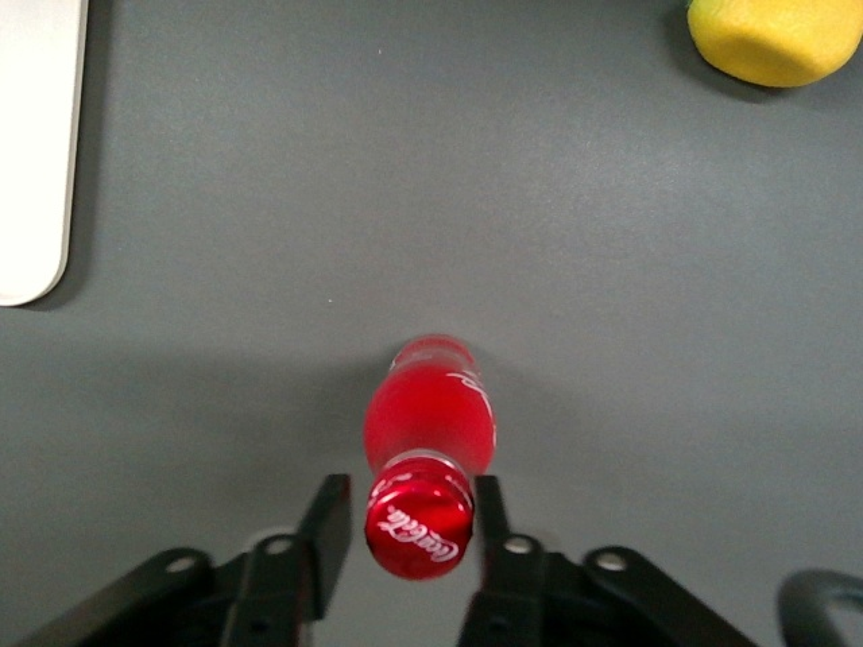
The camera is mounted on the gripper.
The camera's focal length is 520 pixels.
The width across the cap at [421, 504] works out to 1.0 in.
